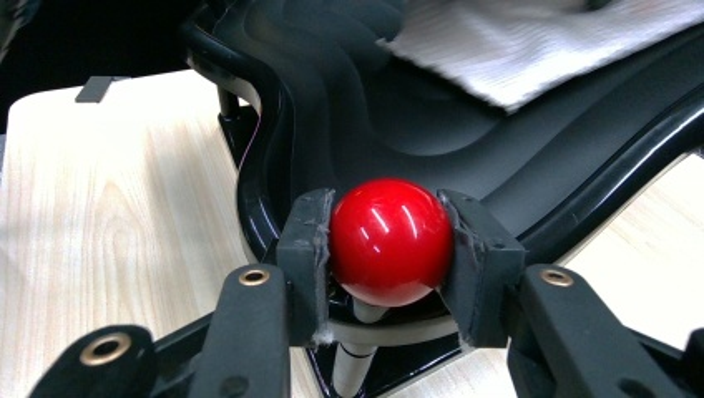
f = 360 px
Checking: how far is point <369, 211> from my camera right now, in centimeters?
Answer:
8.6 centimeters.
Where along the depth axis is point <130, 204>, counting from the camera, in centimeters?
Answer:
About 26.3 centimeters from the camera.
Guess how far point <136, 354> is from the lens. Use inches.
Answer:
Around 2.1 inches.
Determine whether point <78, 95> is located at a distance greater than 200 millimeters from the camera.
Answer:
yes
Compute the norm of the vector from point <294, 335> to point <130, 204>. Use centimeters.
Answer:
approx 24.1 centimeters
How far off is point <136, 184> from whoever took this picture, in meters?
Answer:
It's roughly 0.276 meters from the lens.
